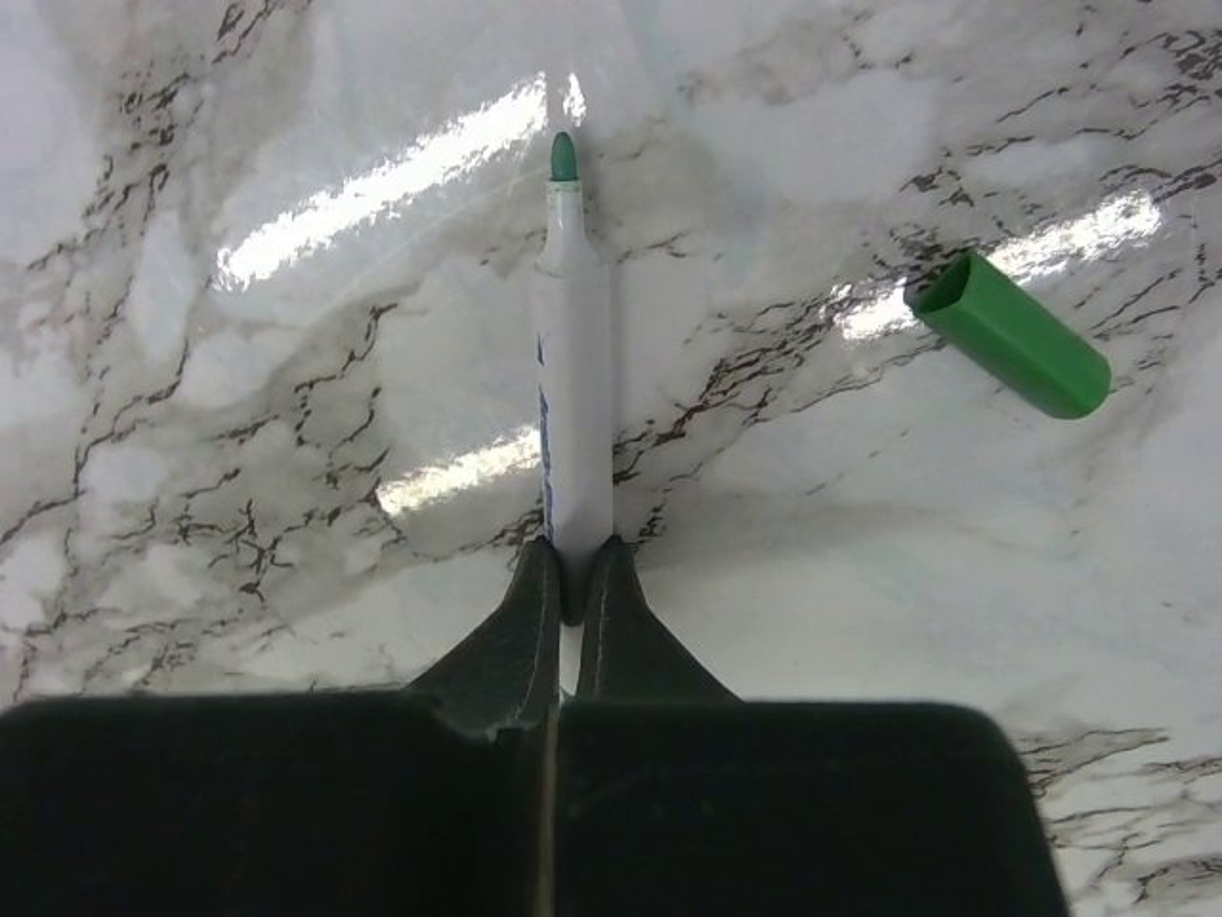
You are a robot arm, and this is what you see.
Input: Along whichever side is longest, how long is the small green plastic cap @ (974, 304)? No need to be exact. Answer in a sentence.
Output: It's about 3 centimetres long.
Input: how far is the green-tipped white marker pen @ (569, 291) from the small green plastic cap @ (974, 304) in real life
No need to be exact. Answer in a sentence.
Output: It comes to 6 centimetres.
